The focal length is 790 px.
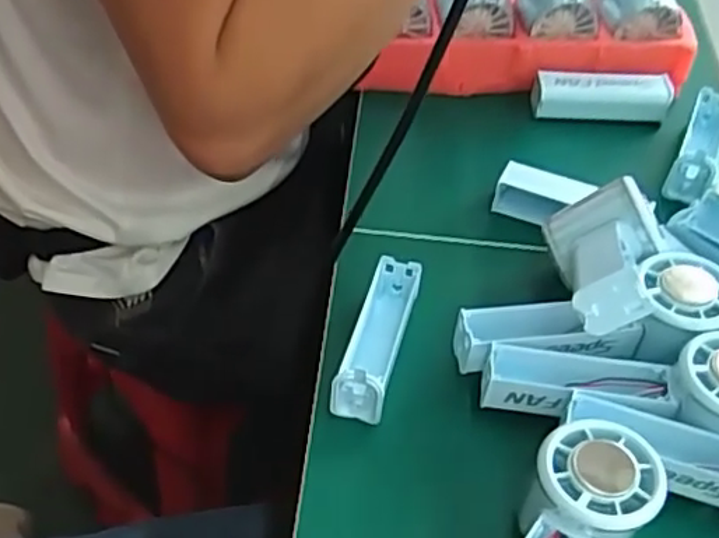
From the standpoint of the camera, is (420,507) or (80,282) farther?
(80,282)

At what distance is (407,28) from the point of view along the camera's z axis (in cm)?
65.9

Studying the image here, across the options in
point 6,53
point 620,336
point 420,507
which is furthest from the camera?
point 6,53

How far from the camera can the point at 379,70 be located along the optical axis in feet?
2.148

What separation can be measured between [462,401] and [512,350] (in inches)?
1.65

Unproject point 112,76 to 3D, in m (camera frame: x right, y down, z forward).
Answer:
(-0.182, -0.137, 0.605)

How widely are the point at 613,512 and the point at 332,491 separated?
5.57 inches

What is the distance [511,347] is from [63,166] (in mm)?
388

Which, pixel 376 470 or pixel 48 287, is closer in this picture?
pixel 376 470

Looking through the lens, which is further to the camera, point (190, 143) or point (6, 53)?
point (6, 53)

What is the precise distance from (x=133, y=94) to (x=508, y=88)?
294mm

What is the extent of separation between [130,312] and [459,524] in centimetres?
38.2

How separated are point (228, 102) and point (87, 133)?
0.195m

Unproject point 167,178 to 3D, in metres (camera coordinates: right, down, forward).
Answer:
(-0.156, -0.069, 0.652)

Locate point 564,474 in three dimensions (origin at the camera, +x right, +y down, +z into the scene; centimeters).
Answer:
(9.3, 9.5, 35.3)

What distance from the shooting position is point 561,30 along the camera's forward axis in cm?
66.2

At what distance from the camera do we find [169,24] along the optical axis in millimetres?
447

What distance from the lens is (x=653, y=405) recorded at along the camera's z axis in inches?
15.97

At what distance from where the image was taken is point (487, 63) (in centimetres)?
65.4

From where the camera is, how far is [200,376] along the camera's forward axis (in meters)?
0.693

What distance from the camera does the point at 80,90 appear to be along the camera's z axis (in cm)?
60.8

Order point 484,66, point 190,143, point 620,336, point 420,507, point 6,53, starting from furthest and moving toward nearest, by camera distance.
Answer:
1. point 484,66
2. point 6,53
3. point 190,143
4. point 620,336
5. point 420,507

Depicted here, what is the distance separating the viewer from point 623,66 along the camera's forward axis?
26.03 inches
